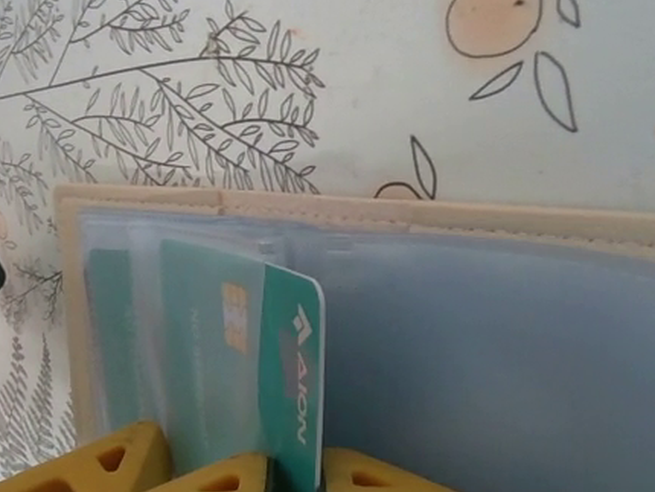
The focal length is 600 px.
depth check: the point at (220, 86) beyond the point at (453, 160)?
Yes.
depth check: the point at (238, 41) beyond the point at (81, 171)?
No.
depth check: the point at (6, 207) beyond the point at (346, 367)?
Yes.
If I'm looking through this camera, how far away is the point at (23, 476)?
Around 9.9 centimetres.
